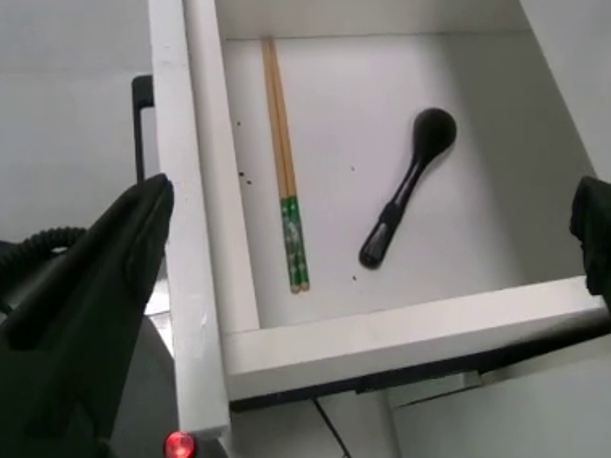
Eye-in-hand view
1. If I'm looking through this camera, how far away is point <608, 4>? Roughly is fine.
22 cm
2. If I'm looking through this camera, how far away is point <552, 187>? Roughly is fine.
43 cm
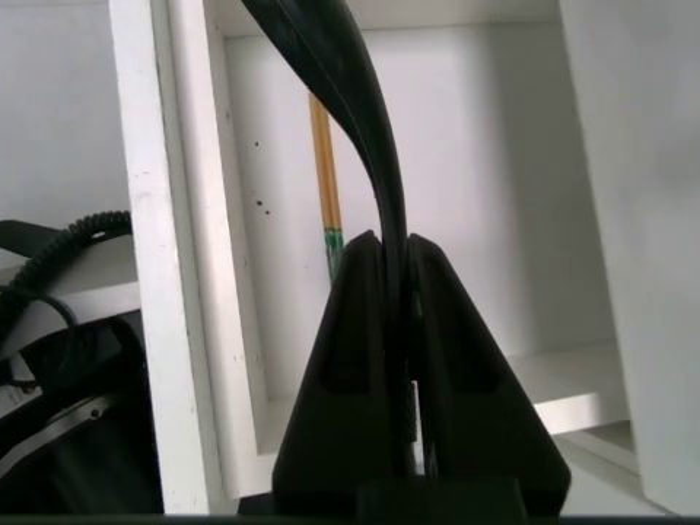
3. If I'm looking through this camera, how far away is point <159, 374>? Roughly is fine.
18 cm
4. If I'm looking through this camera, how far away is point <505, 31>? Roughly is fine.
36 cm
